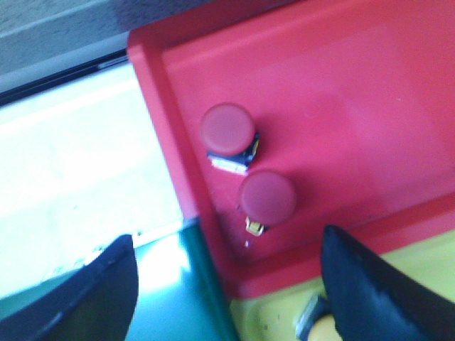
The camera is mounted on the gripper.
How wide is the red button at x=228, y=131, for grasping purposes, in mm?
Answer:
It's about 36 millimetres across.
